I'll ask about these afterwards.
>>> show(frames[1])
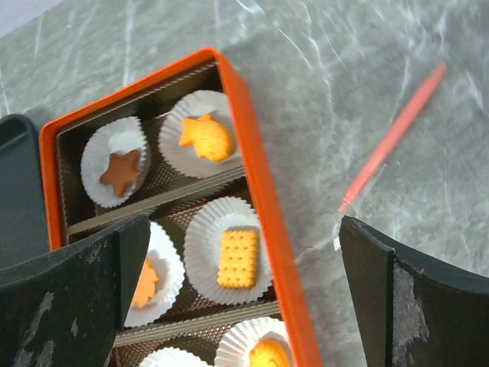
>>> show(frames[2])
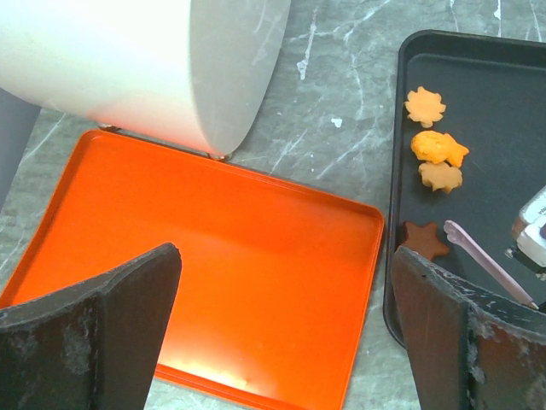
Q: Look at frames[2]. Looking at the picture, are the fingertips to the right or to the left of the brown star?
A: left
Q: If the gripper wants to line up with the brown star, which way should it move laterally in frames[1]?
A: left
